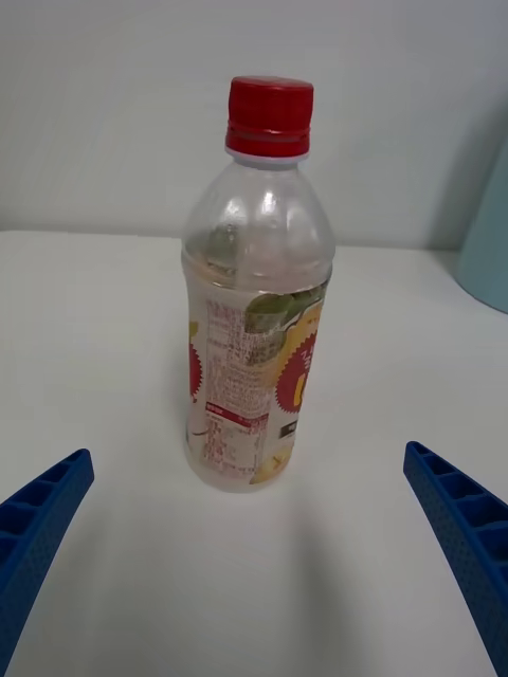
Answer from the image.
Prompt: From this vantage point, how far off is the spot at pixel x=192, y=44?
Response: 41 centimeters

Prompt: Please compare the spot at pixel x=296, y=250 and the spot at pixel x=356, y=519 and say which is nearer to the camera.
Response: The spot at pixel x=296, y=250

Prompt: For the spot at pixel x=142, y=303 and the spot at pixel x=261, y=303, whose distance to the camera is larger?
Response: The spot at pixel x=142, y=303

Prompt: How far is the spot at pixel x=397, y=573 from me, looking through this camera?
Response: 21 centimeters

